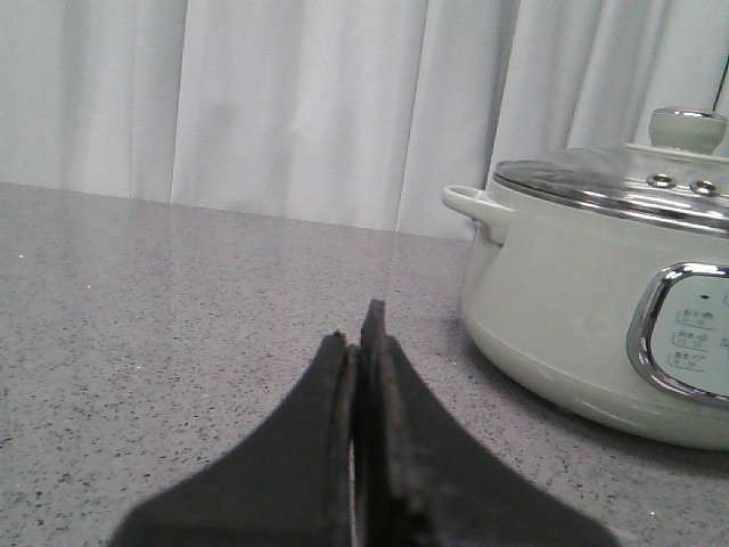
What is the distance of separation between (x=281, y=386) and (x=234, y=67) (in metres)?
0.523

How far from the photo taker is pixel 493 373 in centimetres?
39.3

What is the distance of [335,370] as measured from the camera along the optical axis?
105mm

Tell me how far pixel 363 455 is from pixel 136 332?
327 millimetres

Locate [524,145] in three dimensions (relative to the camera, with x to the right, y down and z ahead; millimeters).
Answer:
(216, -140, 762)

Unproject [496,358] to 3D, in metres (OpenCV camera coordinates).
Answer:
(0.086, 0.073, 0.369)

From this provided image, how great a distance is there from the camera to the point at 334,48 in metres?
0.736

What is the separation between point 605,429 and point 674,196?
0.471 ft

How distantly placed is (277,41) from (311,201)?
0.705 feet

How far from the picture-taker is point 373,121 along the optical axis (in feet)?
2.489

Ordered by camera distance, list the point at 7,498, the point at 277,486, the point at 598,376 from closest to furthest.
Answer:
the point at 277,486
the point at 7,498
the point at 598,376

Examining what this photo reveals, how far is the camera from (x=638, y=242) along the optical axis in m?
0.294

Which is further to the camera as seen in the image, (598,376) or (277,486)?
(598,376)

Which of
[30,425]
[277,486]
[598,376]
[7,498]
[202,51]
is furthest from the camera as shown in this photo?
[202,51]

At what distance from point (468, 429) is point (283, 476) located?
27.3cm

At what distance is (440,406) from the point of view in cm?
9.1

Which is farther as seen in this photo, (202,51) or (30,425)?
(202,51)

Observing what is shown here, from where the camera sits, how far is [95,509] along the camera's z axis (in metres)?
0.227

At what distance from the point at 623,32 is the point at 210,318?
641 mm

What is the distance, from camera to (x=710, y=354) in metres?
0.281

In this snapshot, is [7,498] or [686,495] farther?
[686,495]

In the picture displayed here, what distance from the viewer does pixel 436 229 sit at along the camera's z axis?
2.629ft

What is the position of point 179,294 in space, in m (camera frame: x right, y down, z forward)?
(-0.154, 0.038, 0.464)
